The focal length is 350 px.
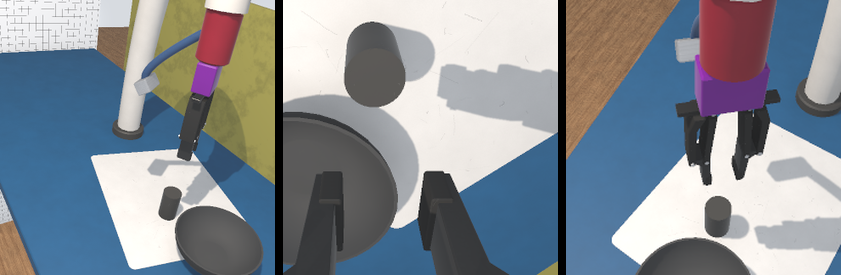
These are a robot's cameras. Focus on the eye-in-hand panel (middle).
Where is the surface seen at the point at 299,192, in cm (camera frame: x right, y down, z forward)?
(-11.7, 5.3, 32.0)

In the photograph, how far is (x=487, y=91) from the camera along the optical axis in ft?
0.980

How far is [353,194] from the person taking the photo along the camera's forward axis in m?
0.323

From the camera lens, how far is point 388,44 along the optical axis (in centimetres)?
21.7

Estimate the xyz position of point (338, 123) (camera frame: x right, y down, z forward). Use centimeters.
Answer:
(-5.8, -1.0, 24.2)

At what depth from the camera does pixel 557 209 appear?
385 mm

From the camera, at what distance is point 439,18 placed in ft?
0.857

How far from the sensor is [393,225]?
36.6cm

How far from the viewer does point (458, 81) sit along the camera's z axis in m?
0.290

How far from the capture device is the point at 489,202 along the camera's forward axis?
36.7cm

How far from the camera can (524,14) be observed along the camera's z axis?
271 mm
